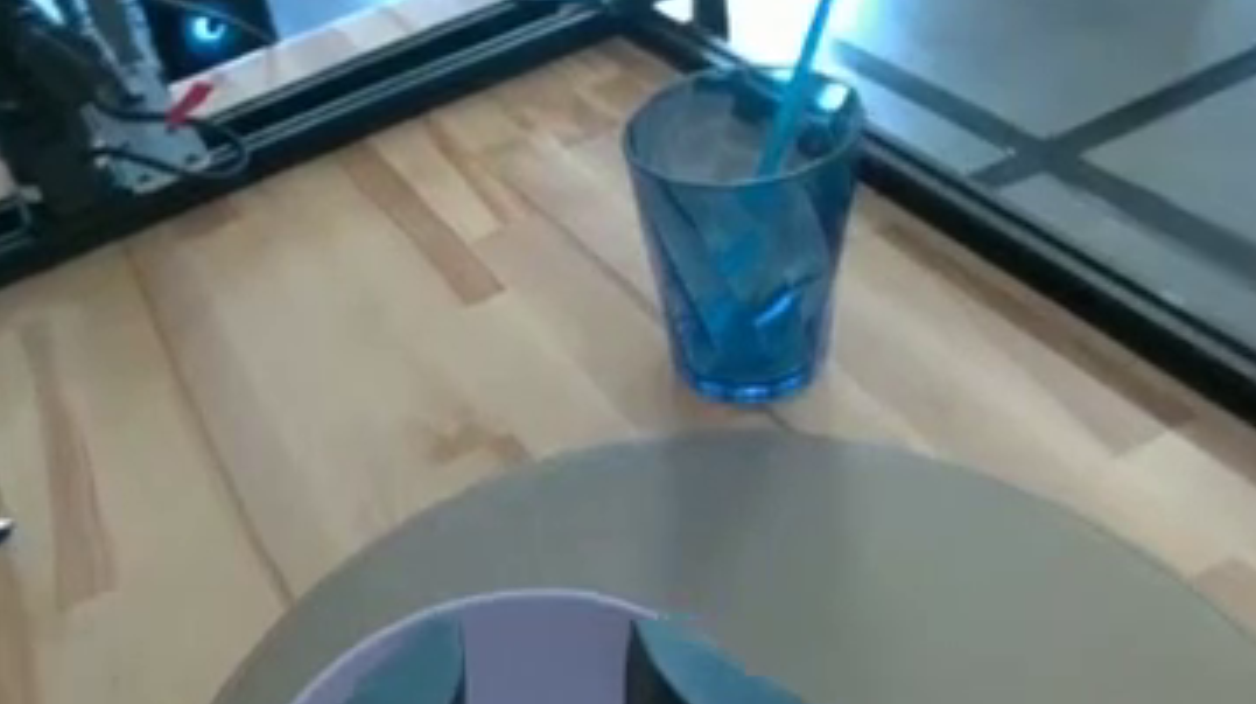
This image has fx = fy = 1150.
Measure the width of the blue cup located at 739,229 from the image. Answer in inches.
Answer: 2.9 inches
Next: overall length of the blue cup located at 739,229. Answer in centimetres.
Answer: 13.3 centimetres
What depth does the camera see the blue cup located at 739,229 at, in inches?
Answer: 16.4 inches
